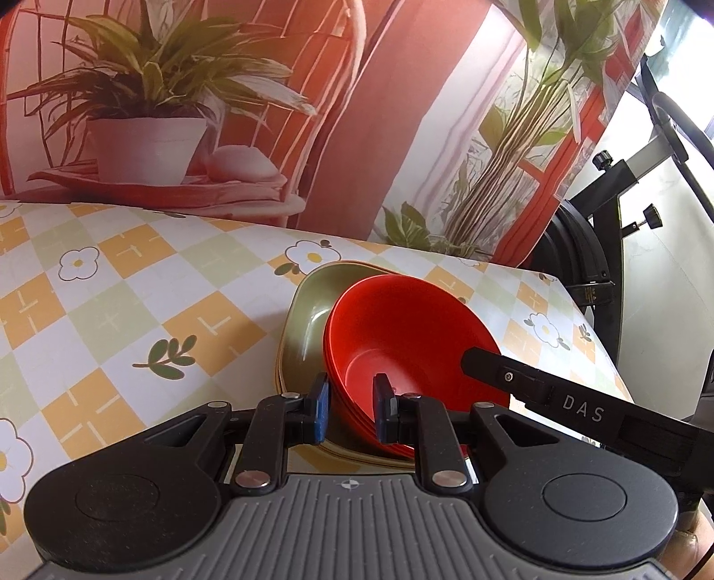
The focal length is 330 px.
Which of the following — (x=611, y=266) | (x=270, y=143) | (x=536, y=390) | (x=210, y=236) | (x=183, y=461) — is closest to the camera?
(x=183, y=461)

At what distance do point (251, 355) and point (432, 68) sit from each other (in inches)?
13.54

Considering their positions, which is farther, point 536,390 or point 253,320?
point 253,320

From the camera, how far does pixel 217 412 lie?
88 mm

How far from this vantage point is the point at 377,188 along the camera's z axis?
42.5cm

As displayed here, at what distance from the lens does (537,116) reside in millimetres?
374

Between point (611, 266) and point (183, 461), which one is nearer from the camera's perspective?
point (183, 461)

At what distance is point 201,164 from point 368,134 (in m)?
0.194

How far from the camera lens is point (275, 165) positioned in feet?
1.176

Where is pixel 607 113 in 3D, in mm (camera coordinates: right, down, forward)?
(460, -338, 386)

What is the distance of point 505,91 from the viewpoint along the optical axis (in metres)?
0.339

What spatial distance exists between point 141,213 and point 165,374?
0.173 m

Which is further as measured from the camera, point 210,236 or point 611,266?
point 611,266

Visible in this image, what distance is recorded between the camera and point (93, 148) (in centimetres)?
24.6

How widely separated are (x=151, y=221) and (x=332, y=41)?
0.787 ft

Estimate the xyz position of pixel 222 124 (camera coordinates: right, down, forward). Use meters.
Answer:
(-0.132, -0.185, 0.292)

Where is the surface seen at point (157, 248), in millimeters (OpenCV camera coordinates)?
(-157, -45, 239)

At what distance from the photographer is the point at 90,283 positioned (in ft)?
0.633

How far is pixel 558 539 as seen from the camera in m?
0.037

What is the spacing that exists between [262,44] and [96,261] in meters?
0.238

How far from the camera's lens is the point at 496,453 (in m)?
0.068

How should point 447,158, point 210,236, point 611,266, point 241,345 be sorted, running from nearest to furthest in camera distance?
point 241,345
point 210,236
point 447,158
point 611,266

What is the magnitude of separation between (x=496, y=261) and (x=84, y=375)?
646mm
